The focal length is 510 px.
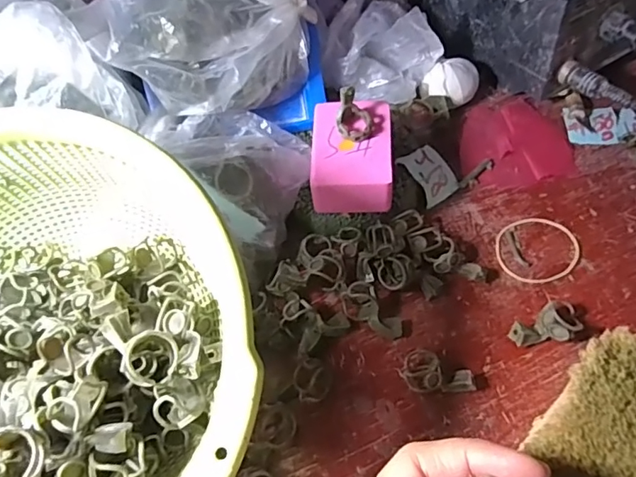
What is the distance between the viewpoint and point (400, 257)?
12.05 inches

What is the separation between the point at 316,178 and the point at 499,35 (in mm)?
199

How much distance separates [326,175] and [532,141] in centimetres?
17.0

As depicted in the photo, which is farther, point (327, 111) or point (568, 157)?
point (568, 157)

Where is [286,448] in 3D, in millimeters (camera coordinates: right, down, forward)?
(-16, 109, 266)

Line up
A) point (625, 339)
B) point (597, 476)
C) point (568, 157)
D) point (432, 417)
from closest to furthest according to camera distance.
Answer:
point (597, 476) → point (625, 339) → point (432, 417) → point (568, 157)

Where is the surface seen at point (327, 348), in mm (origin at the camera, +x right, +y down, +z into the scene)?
(6, 63, 294)

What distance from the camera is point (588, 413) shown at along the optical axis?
0.223 meters

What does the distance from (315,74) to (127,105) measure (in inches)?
5.06

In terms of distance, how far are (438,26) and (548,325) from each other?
277 mm

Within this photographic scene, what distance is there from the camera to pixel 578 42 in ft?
1.162

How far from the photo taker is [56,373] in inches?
8.53

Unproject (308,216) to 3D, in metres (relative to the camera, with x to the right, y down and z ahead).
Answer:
(-0.007, -0.015, 0.334)

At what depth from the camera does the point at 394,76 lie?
382mm

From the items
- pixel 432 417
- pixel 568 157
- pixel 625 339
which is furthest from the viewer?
pixel 568 157

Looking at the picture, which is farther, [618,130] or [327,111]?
[618,130]

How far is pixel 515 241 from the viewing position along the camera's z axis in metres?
0.325

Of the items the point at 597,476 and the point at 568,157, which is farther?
the point at 568,157

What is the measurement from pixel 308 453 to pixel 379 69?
0.271 meters

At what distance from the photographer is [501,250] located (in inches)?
12.70

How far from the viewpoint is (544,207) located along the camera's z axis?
33.8 centimetres

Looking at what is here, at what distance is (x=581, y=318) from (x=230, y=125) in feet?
0.794

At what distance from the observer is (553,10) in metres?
0.327
